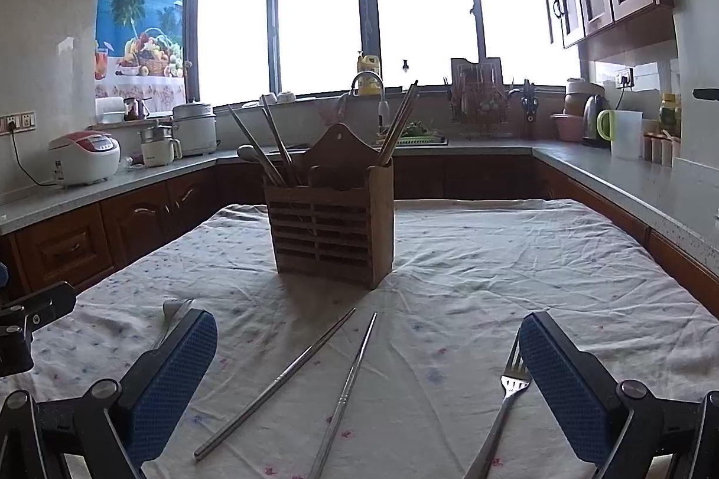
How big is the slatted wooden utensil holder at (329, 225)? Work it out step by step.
Real size ≈ 19.0 cm
Edges: (329, 129), (329, 277)
Size in the image = 277 − 129 = 148 px
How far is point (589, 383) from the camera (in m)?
0.066
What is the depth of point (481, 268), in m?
0.442
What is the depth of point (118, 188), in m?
1.077
